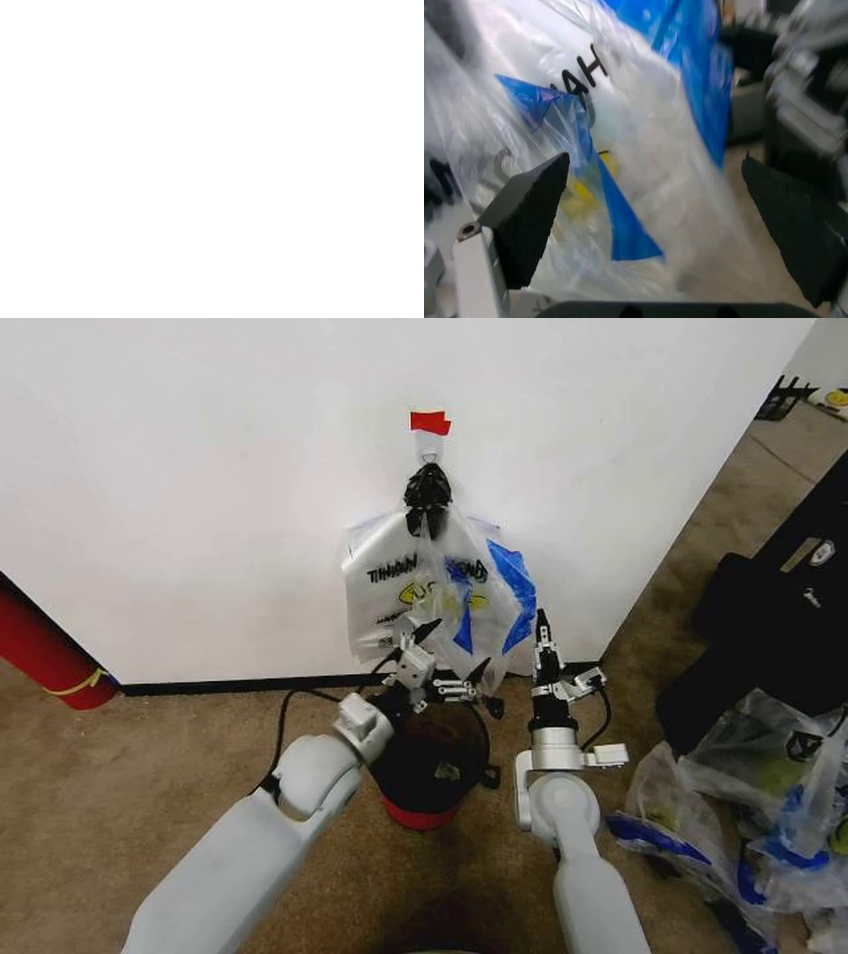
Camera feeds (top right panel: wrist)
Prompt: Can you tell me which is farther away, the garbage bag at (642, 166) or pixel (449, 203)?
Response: The garbage bag at (642, 166).

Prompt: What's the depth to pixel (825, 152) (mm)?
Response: 147 mm.

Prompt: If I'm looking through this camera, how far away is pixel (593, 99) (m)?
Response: 0.249 m.

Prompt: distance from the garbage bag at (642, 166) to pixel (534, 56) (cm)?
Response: 16.3 cm.

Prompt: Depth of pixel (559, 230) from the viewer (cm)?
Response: 26.1 cm.

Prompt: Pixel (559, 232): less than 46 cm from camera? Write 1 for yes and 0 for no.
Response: 1

